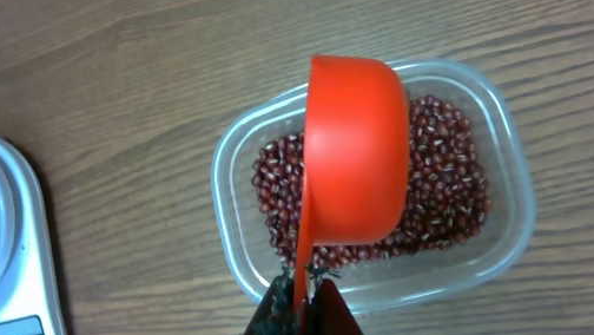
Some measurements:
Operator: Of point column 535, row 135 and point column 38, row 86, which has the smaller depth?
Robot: point column 535, row 135
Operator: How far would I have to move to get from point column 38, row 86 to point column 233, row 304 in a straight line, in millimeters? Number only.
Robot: 257
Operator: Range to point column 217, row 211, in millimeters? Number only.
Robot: 212
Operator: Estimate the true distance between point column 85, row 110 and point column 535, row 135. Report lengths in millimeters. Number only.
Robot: 347
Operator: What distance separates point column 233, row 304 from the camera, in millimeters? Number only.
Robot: 287
